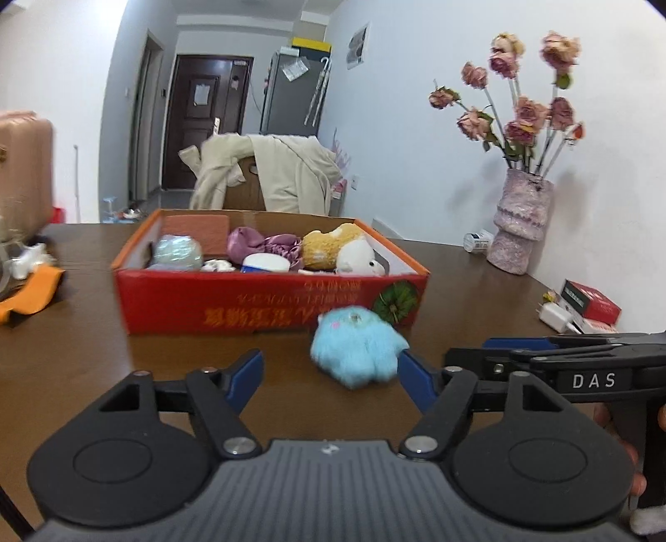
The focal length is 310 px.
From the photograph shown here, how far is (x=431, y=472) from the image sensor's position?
50 mm

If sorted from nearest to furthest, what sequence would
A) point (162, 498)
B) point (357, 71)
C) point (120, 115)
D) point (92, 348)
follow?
point (162, 498) < point (92, 348) < point (357, 71) < point (120, 115)

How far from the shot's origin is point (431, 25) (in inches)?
39.44

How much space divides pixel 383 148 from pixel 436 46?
62.6 centimetres

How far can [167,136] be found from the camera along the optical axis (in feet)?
12.36

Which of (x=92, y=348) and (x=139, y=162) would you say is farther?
(x=139, y=162)

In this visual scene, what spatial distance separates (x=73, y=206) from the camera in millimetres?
1993

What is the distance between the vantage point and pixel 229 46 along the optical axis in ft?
11.09

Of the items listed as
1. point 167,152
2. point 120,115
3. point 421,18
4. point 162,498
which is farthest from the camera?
point 167,152

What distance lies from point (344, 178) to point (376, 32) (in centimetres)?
106.7

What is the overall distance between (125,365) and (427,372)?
24.7cm

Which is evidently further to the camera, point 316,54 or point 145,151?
point 145,151

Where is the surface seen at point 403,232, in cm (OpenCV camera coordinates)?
(31.7, -20.1, 132.7)

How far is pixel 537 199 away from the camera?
56.9 cm

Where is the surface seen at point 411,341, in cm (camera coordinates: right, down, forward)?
(9.1, 7.2, 34.1)

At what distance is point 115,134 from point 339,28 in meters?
2.36

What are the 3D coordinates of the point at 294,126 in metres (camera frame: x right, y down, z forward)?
(-0.353, -1.472, 2.751)

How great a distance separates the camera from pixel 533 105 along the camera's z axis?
17.65 inches

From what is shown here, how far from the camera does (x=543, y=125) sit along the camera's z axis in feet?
1.53

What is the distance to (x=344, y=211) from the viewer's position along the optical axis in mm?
2045

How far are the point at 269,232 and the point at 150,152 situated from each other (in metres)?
3.96

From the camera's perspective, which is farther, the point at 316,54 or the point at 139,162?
the point at 139,162

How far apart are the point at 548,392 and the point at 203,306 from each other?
271 mm
